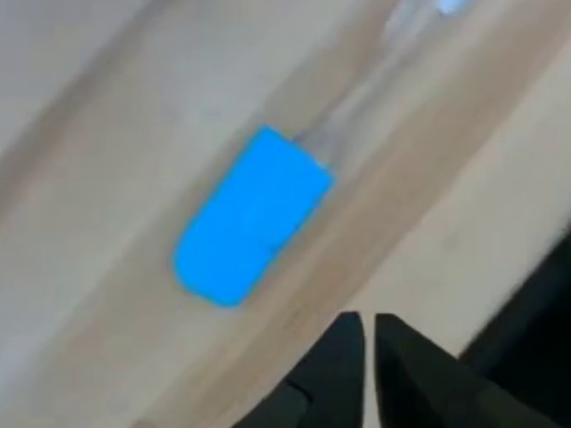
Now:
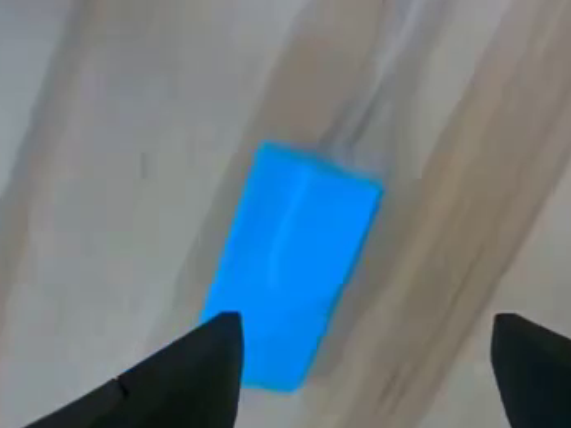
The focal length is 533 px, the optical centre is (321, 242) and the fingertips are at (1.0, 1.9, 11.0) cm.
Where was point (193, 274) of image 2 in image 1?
[178, 209]
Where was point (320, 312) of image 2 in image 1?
[266, 254]
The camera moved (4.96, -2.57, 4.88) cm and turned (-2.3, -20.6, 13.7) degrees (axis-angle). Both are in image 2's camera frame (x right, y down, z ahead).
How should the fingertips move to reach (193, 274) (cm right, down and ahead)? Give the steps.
In image 1: (178, 209)
Lens distortion: small
Without the rotation = (178, 209) rotated by (2.3, 20.6, -13.7) degrees = (365, 200)
Parallax in x = 365 − 193 = 172 px
Pixels from centre = 365 − 321 = 44 px
Depth = (focal length × move right − pixels from centre × move ahead) ÷ parallax = (533 × 4.96 − 44 × 4.88) ÷ 172 = (2643.68 − 214.72) ÷ 172 = 2428.96 ÷ 172 = 14.1 cm
Right of the camera = (x − centre x) × depth ÷ focal length = (193 − 321) × 14.1 ÷ 533 = -3.4 cm
Down from the camera = (y − centre y) × depth ÷ focal length = (274 − 242) × 14.1 ÷ 533 = 0.8 cm
Offset = (right, down, depth) − fingertips = (-3.4, 0.8, 14.1) − (1.0, 1.9, 11.0) = (-4.4, -1.1, 3.1) cm
Would the fingertips close on that exact spot? no
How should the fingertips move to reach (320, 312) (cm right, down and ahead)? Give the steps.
In image 1: (266, 254)
Lens distortion: small
Without the rotation = (266, 254) rotated by (2.3, 20.6, -13.7) degrees = (461, 222)
Parallax in x = 461 − 320 = 141 px
Pixels from centre = 461 − 321 = 140 px
Depth = (focal length × move right − pixels from centre × move ahead) ÷ parallax = (533 × 4.96 − 140 × 4.88) ÷ 141 = (2643.68 − 683.2) ÷ 141 = 1960.48 ÷ 141 = 13.9 cm
Right of the camera = (x − centre x) × depth ÷ focal length = (320 − 321) × 13.9 ÷ 533 = 0.0 cm
Down from the camera = (y − centre y) × depth ÷ focal length = (312 − 242) × 13.9 ÷ 533 = 1.8 cm
Offset = (right, down, depth) − fingertips = (0.0, 1.8, 13.9) − (1.0, 1.9, 11.0) = (-1.0, -0.1, 2.9) cm
Would the fingertips close on that exact spot? no
